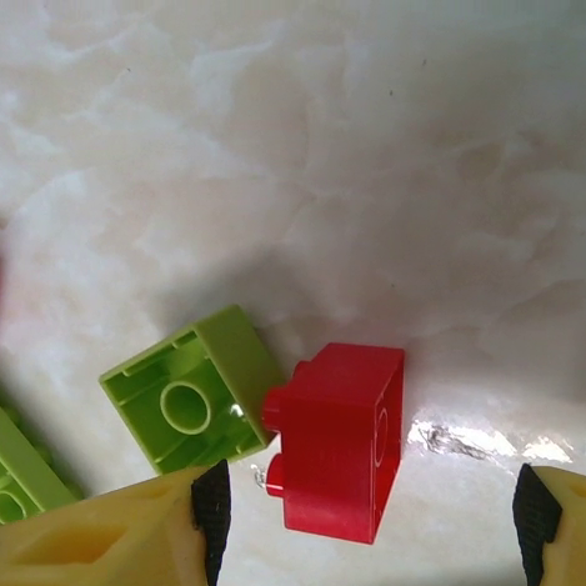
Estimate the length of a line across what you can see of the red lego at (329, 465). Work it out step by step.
Physical size ≈ 4.2 cm
Opposite edges: (327, 535), (335, 344)
Apparent size = √((335 − 327)² + (535 − 344)²) = 191 px
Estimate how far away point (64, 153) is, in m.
0.129
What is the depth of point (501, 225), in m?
0.107
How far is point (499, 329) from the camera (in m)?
0.113
